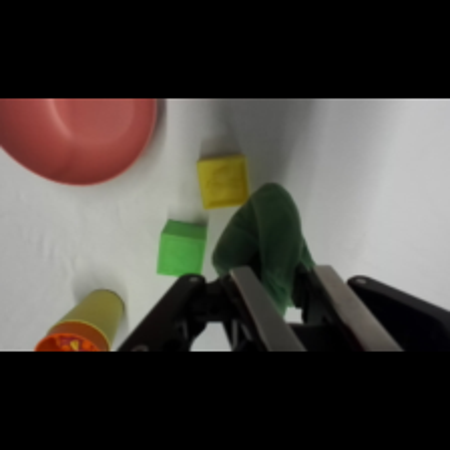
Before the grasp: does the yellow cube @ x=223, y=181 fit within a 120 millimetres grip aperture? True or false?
true
